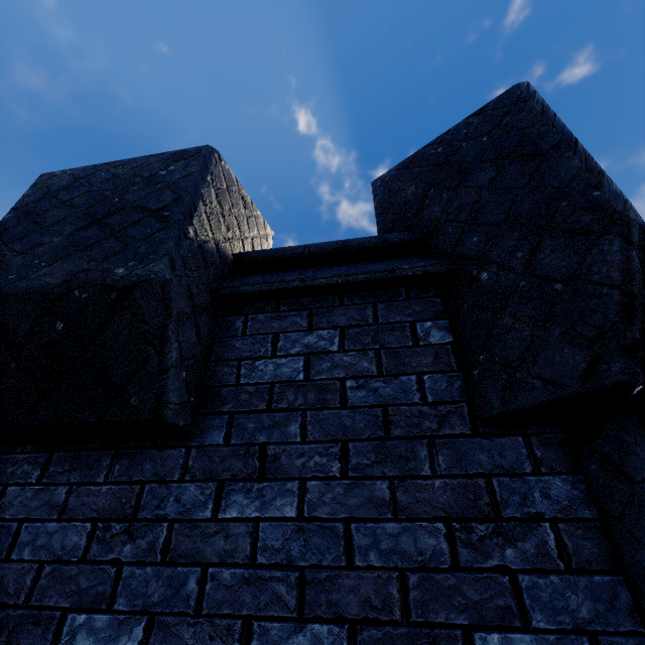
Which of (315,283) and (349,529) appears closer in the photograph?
(349,529)

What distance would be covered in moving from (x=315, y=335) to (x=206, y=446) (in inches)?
30.4

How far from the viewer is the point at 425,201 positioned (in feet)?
7.11

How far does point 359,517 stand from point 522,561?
0.57m

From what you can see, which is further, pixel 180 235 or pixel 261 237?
pixel 261 237

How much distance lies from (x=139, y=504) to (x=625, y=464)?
1.94 m

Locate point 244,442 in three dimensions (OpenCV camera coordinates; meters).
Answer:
(-0.37, 0.56, 1.51)

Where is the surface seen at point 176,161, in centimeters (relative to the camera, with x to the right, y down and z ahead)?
(-94, -104, 208)

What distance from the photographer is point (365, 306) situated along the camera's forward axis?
1.82 metres

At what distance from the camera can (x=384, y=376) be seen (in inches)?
62.1

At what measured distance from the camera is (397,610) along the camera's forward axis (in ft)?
3.63

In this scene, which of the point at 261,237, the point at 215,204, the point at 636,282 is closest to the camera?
the point at 636,282

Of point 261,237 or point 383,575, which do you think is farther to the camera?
point 261,237

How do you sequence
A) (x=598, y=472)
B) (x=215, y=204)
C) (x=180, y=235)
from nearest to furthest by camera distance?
(x=598, y=472) < (x=180, y=235) < (x=215, y=204)

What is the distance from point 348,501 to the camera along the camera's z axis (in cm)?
131

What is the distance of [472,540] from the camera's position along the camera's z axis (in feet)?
3.86

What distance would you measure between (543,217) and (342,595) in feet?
5.69

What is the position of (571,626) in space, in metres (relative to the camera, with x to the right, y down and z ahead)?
(0.79, 0.96, 1.02)

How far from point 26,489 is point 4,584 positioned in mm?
371

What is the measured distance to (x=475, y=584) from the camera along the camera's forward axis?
1110 millimetres

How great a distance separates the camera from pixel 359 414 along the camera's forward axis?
4.90 ft

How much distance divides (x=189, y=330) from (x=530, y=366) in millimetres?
1546

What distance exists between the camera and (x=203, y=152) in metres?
2.09
